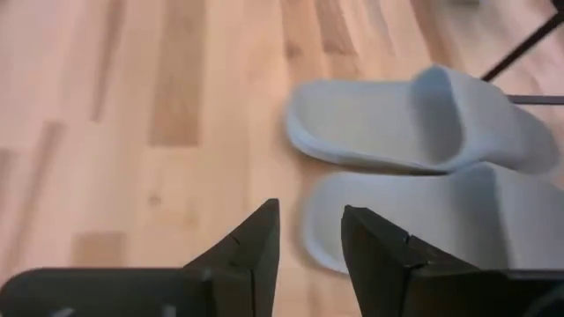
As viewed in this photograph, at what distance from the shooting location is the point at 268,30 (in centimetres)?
32.9

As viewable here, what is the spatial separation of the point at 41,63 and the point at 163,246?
0.729ft

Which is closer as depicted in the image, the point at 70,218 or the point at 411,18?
the point at 70,218

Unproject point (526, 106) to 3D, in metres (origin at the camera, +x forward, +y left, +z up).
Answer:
(0.328, -0.282, 0.063)

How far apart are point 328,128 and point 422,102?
4.01 inches

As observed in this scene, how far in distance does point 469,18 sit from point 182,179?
0.420 metres

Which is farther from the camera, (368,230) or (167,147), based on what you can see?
(167,147)

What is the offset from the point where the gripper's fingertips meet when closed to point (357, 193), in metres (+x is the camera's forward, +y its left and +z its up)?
(0.125, -0.050, -0.008)

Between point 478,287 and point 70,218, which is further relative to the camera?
point 70,218

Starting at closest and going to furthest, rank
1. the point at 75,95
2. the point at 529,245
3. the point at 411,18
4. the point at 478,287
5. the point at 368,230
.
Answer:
the point at 478,287
the point at 368,230
the point at 529,245
the point at 75,95
the point at 411,18

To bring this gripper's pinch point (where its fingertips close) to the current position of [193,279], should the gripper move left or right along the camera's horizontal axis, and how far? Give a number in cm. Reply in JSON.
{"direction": "left", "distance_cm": 2.2}

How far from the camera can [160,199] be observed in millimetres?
235

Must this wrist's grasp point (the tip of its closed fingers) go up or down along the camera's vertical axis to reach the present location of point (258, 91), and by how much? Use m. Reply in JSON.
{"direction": "up", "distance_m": 0.090}

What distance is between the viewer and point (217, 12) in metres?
0.332

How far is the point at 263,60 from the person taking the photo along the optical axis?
30.9cm

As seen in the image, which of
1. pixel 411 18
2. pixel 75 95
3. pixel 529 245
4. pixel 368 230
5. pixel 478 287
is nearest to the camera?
pixel 478 287

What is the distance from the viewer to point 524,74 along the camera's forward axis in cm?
34.8

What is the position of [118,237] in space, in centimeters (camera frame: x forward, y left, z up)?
(22.0, 12.8, -6.0)

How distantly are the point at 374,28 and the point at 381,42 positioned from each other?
2.4 centimetres

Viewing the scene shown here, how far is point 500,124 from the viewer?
0.258m

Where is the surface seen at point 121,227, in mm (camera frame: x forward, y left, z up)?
(223, 128, -53)

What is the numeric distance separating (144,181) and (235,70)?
0.144 metres

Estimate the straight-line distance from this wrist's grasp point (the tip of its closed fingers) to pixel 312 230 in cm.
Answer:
12.2

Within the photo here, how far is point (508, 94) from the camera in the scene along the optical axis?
331 mm

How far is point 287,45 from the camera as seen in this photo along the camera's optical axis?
0.323 m

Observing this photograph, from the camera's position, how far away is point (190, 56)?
0.300 meters
